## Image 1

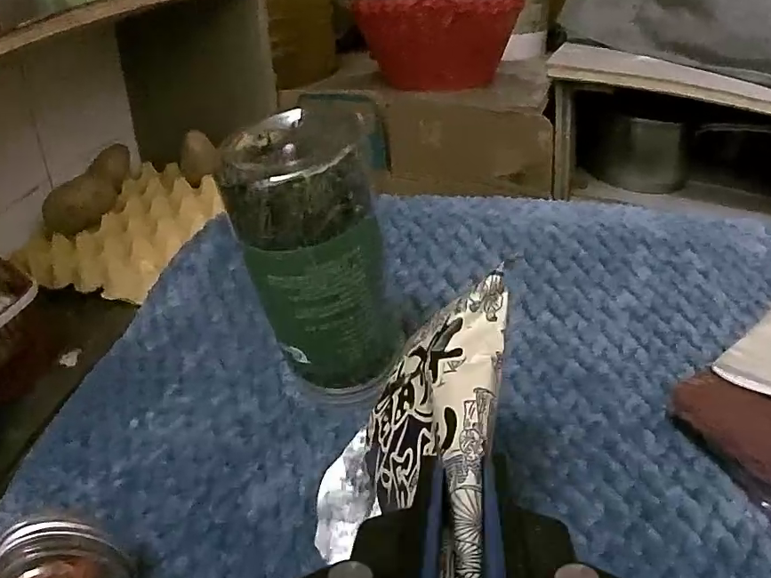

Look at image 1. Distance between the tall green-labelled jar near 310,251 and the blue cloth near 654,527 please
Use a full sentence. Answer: A string stretched from the tall green-labelled jar near 310,251 to the blue cloth near 654,527 would measure 163 millimetres.
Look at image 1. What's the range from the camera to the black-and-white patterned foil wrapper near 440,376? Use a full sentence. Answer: The z-distance from the camera to the black-and-white patterned foil wrapper near 440,376 is 127 millimetres.
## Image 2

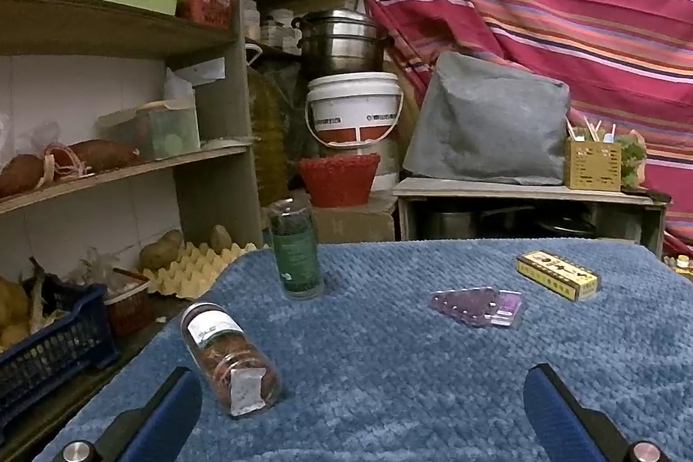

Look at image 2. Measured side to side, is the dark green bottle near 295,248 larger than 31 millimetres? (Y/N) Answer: Y
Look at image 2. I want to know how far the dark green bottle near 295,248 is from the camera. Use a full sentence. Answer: The dark green bottle near 295,248 lies at roughly 487 millimetres from the camera.
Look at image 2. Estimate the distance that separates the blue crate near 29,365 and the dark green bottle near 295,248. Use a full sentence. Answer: In the real scene, the blue crate near 29,365 and the dark green bottle near 295,248 are separated by 417 millimetres, point to point.
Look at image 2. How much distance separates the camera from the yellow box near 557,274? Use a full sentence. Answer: The photo places the yellow box near 557,274 at a depth of 477 millimetres.
